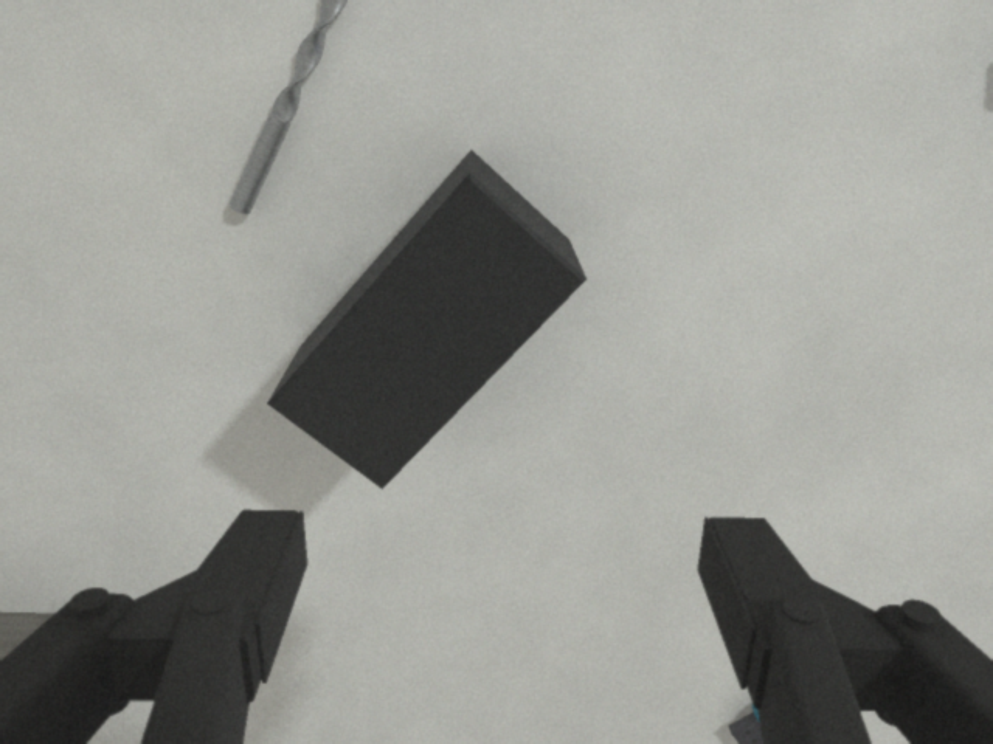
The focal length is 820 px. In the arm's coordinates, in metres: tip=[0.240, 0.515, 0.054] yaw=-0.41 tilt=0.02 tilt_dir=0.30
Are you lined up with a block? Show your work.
Block: at (429, 323)
Spot straight below the gripper: (494, 345)
Gap right in the picture ≈ -0.017 m
Gap up in the picture ≈ 0.006 m
Picture right, in the arm's axes = (cos(yaw), sin(yaw)) = (cos(-0.41), sin(-0.41)) = (0.917, -0.399)
Picture up, in the arm's axes = (-sin(yaw), cos(yaw)) = (0.399, 0.917)
Move = gap right × picture right + gap up × picture up = -0.017 × (0.917, -0.399) + 0.006 × (0.399, 0.917) = (-0.013, 0.012) m
Goal = tip + move = (0.240, 0.515) + (-0.013, 0.012) = (0.227, 0.527) m
Length of the move = √((-0.013)² + 0.012²) = 0.018 m
Lined up (within 0.02 m)? 0.018 < 0.02, so yes
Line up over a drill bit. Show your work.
Drill bit: at (283, 112)
Spot straight below the gripper: (494, 345)
Gap right in the picture ≈ -0.059 m
Gap up in the picture ≈ 0.053 m
Picture right, in the arm's axes = (cos(yaw), sin(yaw)) = (cos(-0.41), sin(-0.41)) = (0.917, -0.399)
Picture up, in the arm's axes = (-sin(yaw), cos(yaw)) = (0.399, 0.917)
Move = gap right × picture right + gap up × picture up = -0.059 × (0.917, -0.399) + 0.053 × (0.399, 0.917) = (-0.033, 0.072) m
Goal = tip + move = (0.240, 0.515) + (-0.033, 0.072) = (0.207, 0.587) m
Length of the move = √((-0.033)² + 0.072²) = 0.079 m
Lined up before the move (within 0.02 m)? 0.079 ≥ 0.02, so no
